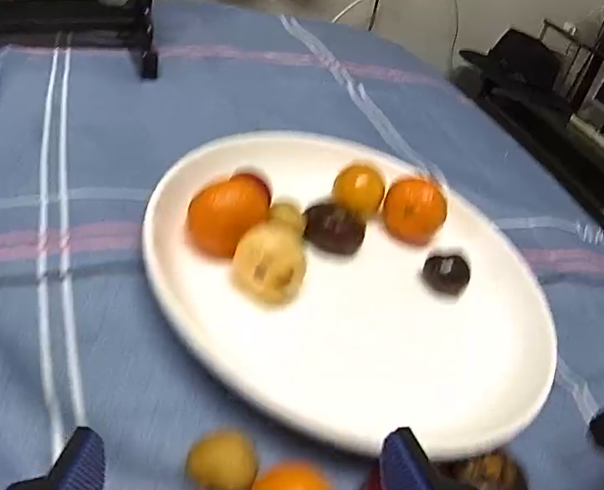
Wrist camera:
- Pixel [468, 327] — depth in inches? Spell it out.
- Twelve inches
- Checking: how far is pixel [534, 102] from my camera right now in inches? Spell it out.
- Forty-six inches
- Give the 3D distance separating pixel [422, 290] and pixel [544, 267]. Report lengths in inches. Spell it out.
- Six inches
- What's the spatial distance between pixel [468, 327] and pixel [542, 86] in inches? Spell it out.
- Forty-six inches
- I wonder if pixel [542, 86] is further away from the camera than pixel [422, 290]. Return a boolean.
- True
